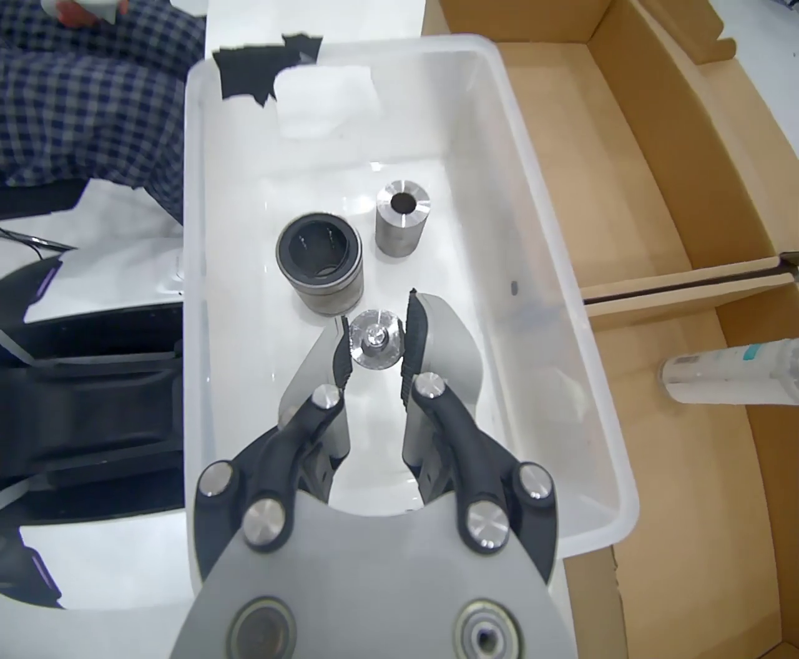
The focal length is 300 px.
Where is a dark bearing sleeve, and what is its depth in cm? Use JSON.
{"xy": [319, 261], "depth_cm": 22.7}
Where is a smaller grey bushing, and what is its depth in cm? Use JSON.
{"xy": [403, 214], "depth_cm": 20.6}
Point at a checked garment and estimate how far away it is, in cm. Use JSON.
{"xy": [87, 82], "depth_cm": 35.1}
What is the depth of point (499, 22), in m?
0.291
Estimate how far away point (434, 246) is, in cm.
25.8
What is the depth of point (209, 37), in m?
0.309
